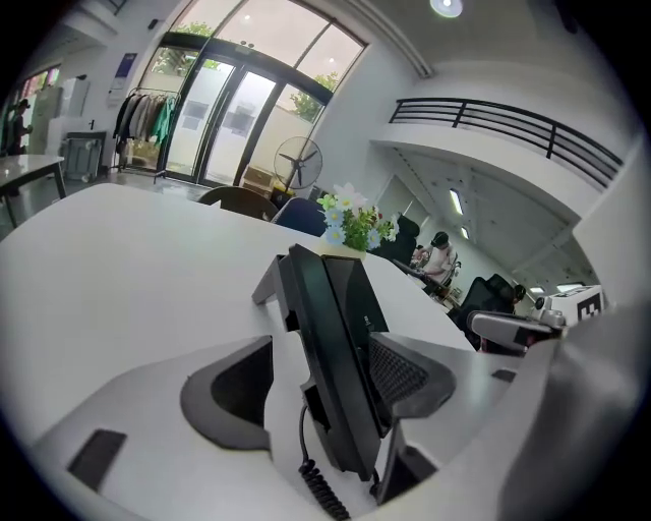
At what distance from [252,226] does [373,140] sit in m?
3.65

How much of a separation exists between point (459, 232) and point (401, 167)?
3.19 m

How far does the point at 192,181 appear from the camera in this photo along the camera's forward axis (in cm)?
221.2

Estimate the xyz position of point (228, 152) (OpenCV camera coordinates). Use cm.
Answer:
(-171.8, -198.0, 222.5)

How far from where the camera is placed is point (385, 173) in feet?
11.21

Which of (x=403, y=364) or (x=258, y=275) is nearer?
(x=403, y=364)

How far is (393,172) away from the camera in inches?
136.83

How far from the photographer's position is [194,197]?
1.94 metres

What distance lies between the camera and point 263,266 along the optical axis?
26.4 cm

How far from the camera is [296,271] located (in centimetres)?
11.8

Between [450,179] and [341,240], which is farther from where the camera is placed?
[450,179]

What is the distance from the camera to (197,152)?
1.95 metres

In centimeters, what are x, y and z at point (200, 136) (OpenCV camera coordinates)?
(-211.0, -214.7, 181.9)

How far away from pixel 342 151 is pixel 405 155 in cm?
162.4

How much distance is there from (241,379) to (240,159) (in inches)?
133.03

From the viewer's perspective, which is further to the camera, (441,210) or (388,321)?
(441,210)

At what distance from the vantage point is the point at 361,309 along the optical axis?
15.7cm

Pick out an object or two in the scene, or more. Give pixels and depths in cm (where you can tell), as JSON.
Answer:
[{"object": "coiled cord", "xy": [322, 490]}, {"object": "handset", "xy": [327, 337], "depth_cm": 11.0}]
